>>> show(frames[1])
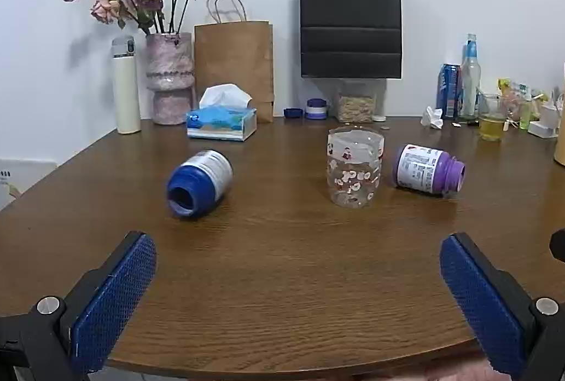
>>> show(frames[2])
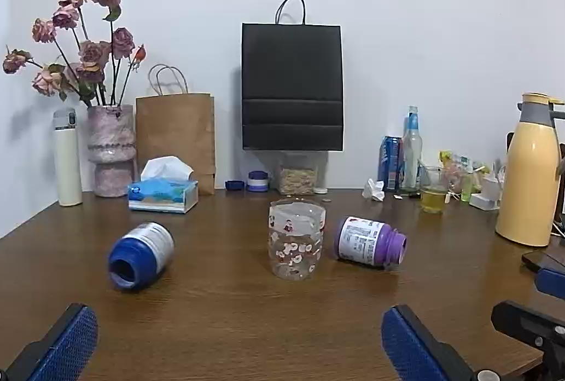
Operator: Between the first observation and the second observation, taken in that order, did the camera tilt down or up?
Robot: up
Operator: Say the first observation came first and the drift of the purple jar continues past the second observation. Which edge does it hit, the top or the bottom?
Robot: the bottom
